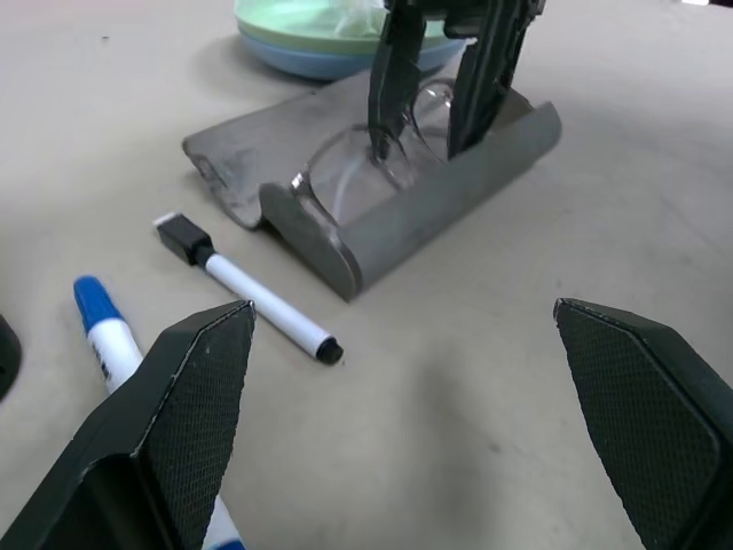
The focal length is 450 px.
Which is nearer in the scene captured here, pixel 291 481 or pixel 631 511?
pixel 631 511

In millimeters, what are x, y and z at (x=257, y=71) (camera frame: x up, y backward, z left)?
(153, -329, 81)

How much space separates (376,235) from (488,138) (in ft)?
0.282

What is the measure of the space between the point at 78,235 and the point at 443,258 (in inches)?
6.04

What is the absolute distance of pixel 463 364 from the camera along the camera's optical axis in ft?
0.480

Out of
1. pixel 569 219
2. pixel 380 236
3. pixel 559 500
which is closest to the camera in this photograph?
pixel 559 500

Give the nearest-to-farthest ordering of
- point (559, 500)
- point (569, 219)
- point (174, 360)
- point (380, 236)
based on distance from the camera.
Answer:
point (174, 360), point (559, 500), point (380, 236), point (569, 219)

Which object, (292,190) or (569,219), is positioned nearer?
(292,190)

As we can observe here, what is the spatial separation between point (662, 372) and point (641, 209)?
0.175 m

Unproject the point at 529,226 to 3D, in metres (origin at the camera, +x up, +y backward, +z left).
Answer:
(0.024, -0.201, -0.072)

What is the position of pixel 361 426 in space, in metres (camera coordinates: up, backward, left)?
(-0.042, -0.130, 0.002)

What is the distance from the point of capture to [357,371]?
144 millimetres

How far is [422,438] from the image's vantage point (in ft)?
0.419

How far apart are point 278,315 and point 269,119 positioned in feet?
0.377

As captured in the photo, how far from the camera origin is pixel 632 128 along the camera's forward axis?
0.897 feet

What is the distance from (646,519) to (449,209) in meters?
0.135

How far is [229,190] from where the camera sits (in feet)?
0.647

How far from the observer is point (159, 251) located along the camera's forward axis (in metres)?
0.183

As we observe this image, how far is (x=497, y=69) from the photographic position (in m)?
0.188

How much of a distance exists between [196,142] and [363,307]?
0.113 m

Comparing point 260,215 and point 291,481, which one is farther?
point 260,215

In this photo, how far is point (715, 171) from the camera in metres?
0.240

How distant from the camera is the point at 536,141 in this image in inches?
8.93
